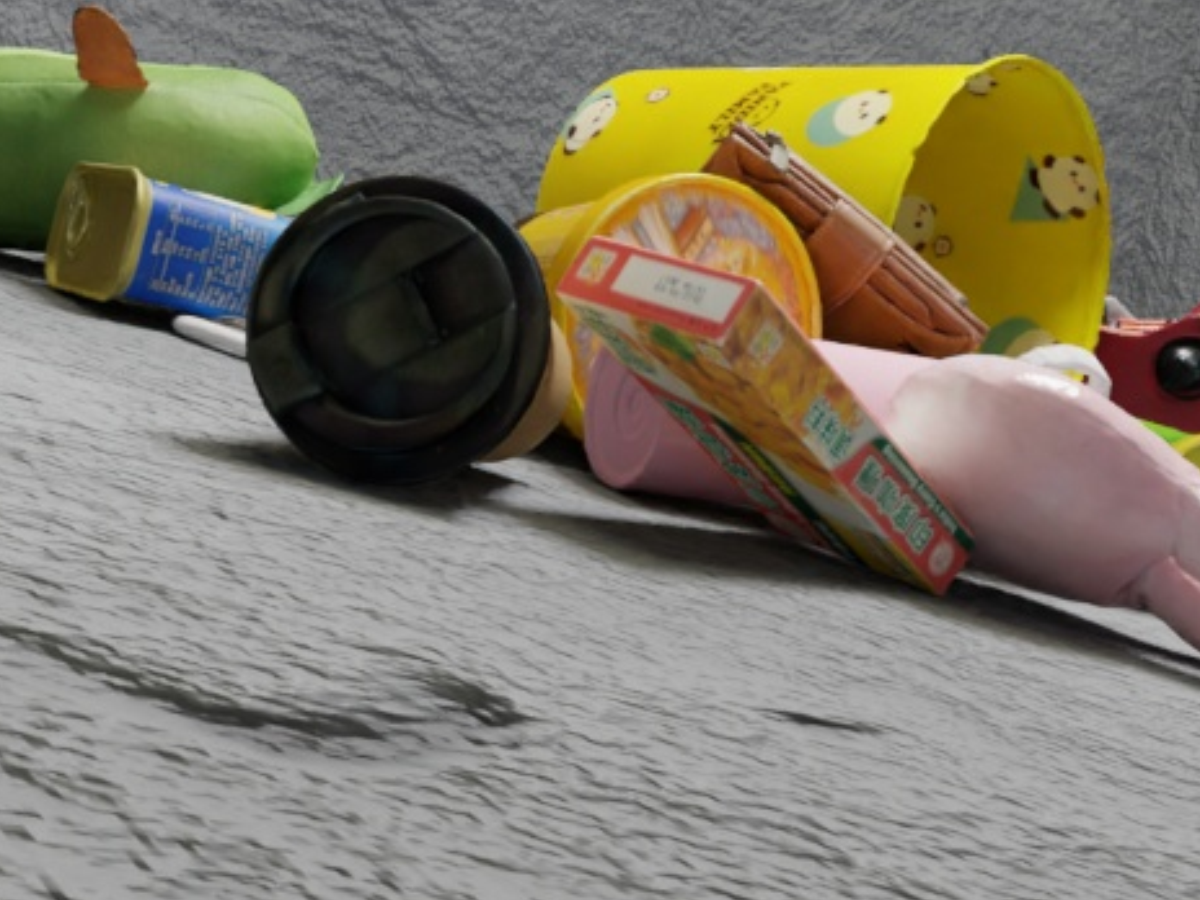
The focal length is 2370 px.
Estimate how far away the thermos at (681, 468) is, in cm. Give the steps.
Edges: (574, 409), (1105, 395)
True span parallel to the image plane ≈ 19.9 cm
Apparent span = √((1105 - 574)² + (409 - 395)²) = 531 px
Distance from the camera = focal length × true span / apparent span = 2370 × 19.9 / 531 = 88.8 cm
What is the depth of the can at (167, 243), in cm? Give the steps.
Edges: (53, 218), (256, 280)
True span parallel to the image plane ≈ 9.2 cm
Apparent span = √((256 - 53)² + (280 - 218)²) = 212 px
Distance from the camera = focal length × true span / apparent span = 2370 × 9.2 / 212 = 102.8 cm
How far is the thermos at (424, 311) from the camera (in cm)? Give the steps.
Edges: (244, 330), (552, 330)
True span parallel to the image plane ≈ 9.7 cm
Apparent span = 552 - 244 = 308 px
Distance from the camera = focal length × true span / apparent span = 2370 × 9.7 / 308 = 74.6 cm
